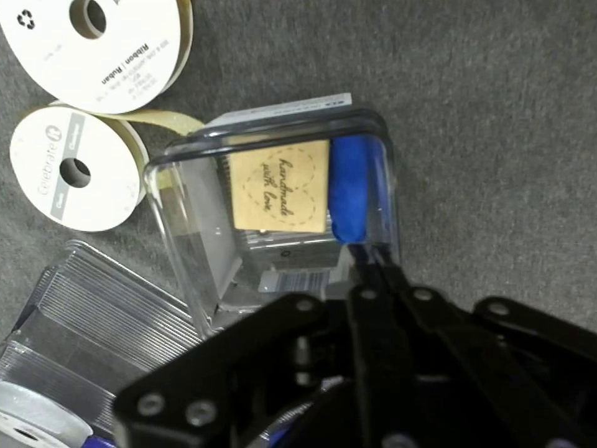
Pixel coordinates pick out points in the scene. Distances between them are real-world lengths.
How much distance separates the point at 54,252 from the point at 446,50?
299 millimetres

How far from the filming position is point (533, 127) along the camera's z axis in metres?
0.258

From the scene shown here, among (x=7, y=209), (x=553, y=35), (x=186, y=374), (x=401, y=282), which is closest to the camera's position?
(x=186, y=374)

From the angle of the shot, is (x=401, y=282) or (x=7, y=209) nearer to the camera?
(x=401, y=282)

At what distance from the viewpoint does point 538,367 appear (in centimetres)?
11.0

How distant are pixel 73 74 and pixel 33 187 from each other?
0.085 m

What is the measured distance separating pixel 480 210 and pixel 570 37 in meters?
0.103

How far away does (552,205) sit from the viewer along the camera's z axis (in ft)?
0.915

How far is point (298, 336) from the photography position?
0.111m

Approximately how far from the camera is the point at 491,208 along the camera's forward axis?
0.931 feet

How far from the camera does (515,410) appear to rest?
0.077 metres

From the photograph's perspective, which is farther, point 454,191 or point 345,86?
point 454,191

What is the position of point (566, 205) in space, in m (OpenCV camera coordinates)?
(0.161, -0.011, 0.278)

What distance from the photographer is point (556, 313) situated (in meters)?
0.317

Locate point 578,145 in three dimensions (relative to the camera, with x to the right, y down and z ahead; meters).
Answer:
(0.157, -0.044, 0.260)

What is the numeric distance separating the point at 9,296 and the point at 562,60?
0.417 metres

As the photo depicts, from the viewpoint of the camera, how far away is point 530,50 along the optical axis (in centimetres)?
24.0

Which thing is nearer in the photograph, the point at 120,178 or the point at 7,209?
the point at 120,178

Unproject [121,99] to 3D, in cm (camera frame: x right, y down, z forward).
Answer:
(-10.2, -7.2, 26.2)

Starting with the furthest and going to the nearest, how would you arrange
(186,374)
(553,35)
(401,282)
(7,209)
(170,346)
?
(170,346), (7,209), (553,35), (401,282), (186,374)

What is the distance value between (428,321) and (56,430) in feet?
0.982

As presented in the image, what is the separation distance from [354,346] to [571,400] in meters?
0.050

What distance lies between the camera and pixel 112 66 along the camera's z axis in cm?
25.3
